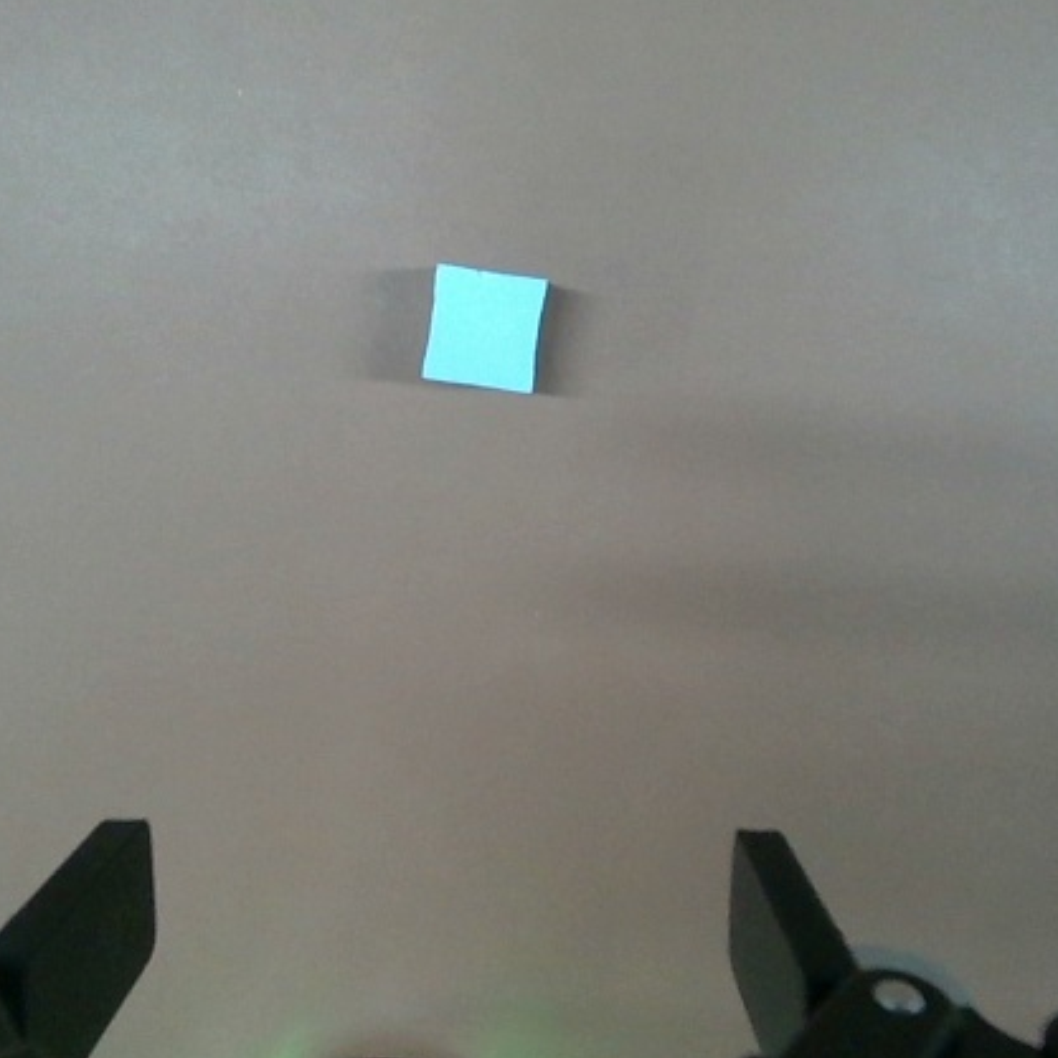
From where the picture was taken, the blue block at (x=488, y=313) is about 51.6 cm away.
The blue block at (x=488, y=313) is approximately 5.6 cm in width.
